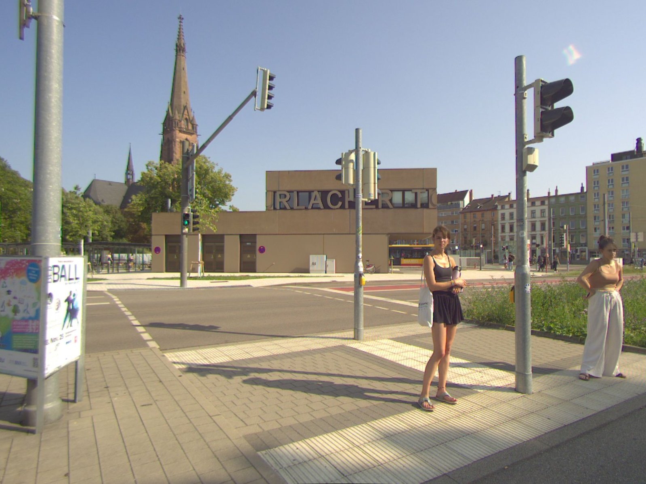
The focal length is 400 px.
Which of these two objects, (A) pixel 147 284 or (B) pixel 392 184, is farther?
(B) pixel 392 184

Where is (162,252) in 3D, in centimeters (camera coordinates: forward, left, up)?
(3176, 1245, -81)

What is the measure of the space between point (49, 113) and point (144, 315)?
6.16 meters

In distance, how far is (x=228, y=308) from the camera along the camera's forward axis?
9.87 m

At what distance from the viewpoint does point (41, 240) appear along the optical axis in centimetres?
325

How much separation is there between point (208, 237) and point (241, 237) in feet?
8.73

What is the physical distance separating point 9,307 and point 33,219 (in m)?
0.65

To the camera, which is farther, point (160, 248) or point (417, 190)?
point (160, 248)

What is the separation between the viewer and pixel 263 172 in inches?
1205

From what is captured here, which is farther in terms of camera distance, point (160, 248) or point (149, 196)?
point (149, 196)

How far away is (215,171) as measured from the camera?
75836mm

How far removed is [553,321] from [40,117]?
790 centimetres

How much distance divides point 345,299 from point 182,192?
9.74 meters

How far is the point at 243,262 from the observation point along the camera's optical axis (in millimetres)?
31056

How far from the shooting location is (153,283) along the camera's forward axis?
691 inches

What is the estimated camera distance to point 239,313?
30.0ft

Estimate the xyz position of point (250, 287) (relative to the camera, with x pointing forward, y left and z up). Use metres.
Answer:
(15.10, 2.68, -1.65)

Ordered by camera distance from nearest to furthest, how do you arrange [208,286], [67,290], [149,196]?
[67,290] < [208,286] < [149,196]

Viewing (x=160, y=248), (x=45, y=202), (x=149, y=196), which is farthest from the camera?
(x=149, y=196)

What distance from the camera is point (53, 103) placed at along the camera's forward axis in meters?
3.39

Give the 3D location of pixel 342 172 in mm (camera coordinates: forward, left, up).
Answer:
(6957, -346, 1162)

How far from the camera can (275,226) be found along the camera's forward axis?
30439 millimetres

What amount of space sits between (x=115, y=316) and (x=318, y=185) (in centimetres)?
2267
